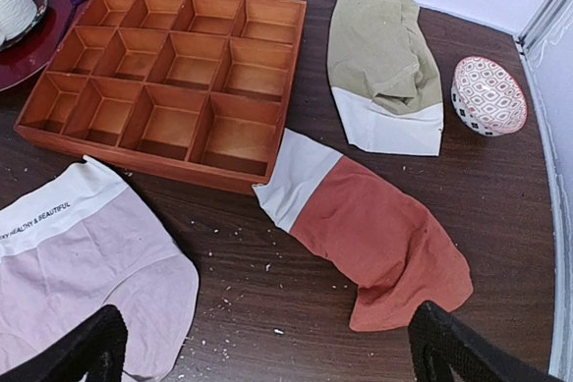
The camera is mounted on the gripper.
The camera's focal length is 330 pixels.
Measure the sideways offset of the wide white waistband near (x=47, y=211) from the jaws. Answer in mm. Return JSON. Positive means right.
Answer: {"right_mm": -268}
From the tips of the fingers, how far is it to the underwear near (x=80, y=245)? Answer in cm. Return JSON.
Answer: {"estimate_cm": 32.5}
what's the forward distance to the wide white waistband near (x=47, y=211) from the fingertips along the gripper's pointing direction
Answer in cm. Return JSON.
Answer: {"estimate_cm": 22.9}
